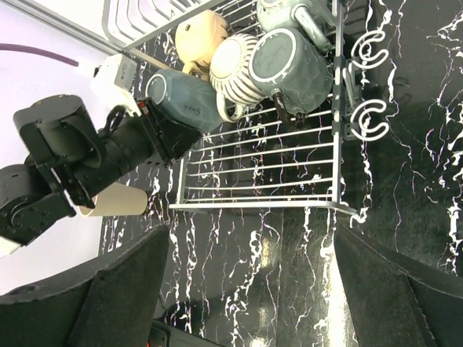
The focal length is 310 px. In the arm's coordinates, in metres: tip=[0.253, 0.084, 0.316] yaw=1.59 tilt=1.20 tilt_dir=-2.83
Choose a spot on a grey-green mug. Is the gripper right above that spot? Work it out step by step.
Grey-green mug: at (288, 70)
Spot straight below the gripper: (399, 250)
Offset right in the image ≈ -0.071 m
Offset up in the image ≈ 0.212 m
Image right, in the arm's axes = (cos(yaw), sin(yaw)) = (cos(1.59), sin(1.59)) = (-0.019, 1.000)
Image up, in the arm's axes = (-sin(yaw), cos(yaw)) = (-1.000, -0.019)
Move = offset right * image right + offset up * image up = -0.071 * (-0.019, 1.000) + 0.212 * (-1.000, -0.019) = (-0.211, -0.075) m
Target = tip + move = (0.253, 0.084) + (-0.211, -0.075) = (0.042, 0.009) m
Length of the move = sqrt((-0.211)^2 + (-0.075)^2) = 0.224 m
Lined up (within 0.02 m)? 0.224 >= 0.02, so no
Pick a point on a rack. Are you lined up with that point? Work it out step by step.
Rack: at (252, 164)
Spot straight below the gripper: (399, 250)
Offset right in the image ≈ -0.228 m
Offset up in the image ≈ 0.159 m
Image right, in the arm's axes = (cos(yaw), sin(yaw)) = (cos(1.59), sin(1.59)) = (-0.019, 1.000)
Image up, in the arm's axes = (-sin(yaw), cos(yaw)) = (-1.000, -0.019)
Move = offset right * image right + offset up * image up = -0.228 * (-0.019, 1.000) + 0.159 * (-1.000, -0.019) = (-0.155, -0.231) m
Target = tip + move = (0.253, 0.084) + (-0.155, -0.231) = (0.098, -0.147) m
Length of the move = sqrt((-0.155)^2 + (-0.231)^2) = 0.278 m
Lined up (within 0.02 m)? 0.278 >= 0.02, so no
